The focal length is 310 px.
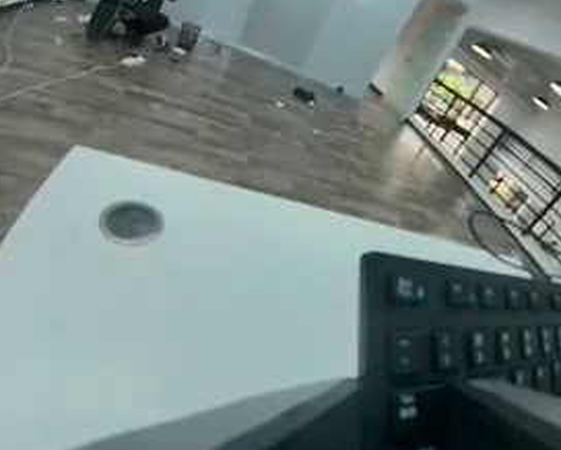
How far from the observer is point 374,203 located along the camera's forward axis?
87.27 inches

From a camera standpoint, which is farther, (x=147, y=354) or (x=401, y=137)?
(x=401, y=137)

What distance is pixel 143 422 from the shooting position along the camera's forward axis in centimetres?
19.6

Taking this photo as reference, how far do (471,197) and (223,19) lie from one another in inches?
155.37

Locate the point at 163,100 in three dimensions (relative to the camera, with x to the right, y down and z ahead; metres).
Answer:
(-0.853, -0.860, 2.238)

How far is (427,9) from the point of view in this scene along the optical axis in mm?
4610

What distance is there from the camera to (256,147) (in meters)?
2.209

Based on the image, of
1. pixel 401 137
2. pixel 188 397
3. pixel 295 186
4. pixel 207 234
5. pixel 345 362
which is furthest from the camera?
pixel 401 137

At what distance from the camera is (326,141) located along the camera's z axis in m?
2.785

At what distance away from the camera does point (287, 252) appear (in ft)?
1.214

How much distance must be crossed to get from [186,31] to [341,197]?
8.433ft

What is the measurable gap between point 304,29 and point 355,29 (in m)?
0.742

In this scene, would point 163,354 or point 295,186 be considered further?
point 295,186

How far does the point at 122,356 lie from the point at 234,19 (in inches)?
181.99

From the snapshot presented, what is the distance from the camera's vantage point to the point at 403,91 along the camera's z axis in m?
4.972

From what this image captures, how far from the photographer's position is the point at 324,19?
395.3cm

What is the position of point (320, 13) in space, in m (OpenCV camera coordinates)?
(0.365, -2.901, 3.901)

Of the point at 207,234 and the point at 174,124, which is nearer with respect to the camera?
the point at 207,234

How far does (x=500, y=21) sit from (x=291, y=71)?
3.162 meters

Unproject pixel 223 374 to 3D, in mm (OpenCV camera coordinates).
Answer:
(-49, 114, 241)

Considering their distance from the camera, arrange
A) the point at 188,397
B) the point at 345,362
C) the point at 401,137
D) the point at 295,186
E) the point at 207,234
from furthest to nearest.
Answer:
the point at 401,137, the point at 295,186, the point at 207,234, the point at 345,362, the point at 188,397

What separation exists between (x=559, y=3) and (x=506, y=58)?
231.0cm

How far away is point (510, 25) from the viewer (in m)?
3.127
